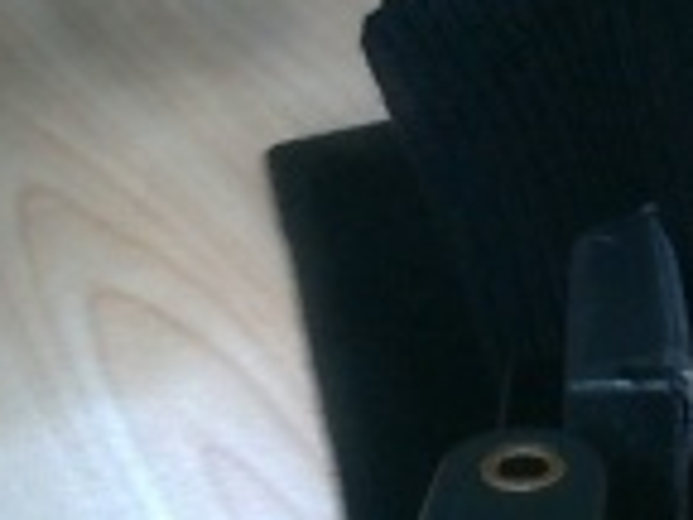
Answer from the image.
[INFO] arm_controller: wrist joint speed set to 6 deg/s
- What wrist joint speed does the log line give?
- 6 deg/s
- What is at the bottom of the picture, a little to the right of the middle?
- It is a dark, rounded part with a metal-rimmed hole in it, probably part of the gripper.
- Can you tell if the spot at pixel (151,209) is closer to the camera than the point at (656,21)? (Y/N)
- N
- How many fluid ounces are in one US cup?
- 8 fluid ounces
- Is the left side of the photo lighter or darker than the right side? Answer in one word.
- Lighter
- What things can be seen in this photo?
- There is a wood-grain surface, some dark material with a ribbed texture, and dark gripper parts.
